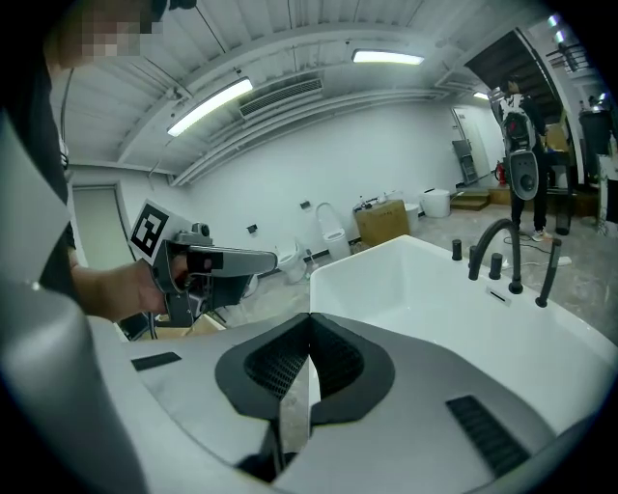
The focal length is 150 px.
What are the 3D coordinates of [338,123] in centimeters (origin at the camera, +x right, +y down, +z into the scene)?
(52.5, -219.2, 231.0)

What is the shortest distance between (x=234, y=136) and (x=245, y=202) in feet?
3.910

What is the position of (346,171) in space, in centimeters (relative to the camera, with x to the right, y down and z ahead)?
(65.5, -126.9, 251.1)

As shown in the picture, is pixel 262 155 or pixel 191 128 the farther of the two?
pixel 262 155

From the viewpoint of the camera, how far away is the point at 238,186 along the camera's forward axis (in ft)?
8.442

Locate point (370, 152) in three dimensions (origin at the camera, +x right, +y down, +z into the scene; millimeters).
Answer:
(1130, -1652, 2420)

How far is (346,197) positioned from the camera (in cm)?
261.7

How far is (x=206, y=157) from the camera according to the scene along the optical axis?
6.507 feet

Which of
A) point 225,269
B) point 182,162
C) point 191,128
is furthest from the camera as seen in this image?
point 182,162

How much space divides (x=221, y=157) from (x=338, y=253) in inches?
110.71

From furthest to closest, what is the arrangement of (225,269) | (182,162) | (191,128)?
(182,162)
(191,128)
(225,269)

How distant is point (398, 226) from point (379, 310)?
57.42 inches

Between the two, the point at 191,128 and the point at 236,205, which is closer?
the point at 191,128

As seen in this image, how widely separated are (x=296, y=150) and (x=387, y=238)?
218.0cm

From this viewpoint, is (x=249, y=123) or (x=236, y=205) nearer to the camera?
(x=249, y=123)

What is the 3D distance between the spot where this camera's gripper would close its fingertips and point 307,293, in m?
1.824

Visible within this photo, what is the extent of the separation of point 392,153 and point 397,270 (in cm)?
261.2

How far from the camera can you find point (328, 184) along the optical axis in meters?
2.570

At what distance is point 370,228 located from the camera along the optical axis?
2092 mm

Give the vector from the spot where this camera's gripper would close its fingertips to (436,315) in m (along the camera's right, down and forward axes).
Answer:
(0.694, 0.361, 0.489)

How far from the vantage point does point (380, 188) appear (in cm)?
256.5

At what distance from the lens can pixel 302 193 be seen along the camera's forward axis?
260.5cm

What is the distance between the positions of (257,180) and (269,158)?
477 mm

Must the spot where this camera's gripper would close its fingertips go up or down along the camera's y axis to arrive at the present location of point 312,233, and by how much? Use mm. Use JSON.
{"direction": "up", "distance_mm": 188}

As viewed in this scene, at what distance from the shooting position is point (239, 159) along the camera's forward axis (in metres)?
2.460

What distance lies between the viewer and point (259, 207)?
266.4cm

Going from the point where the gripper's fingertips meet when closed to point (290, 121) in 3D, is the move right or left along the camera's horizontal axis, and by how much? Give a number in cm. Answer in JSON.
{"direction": "left", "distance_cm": 33.0}
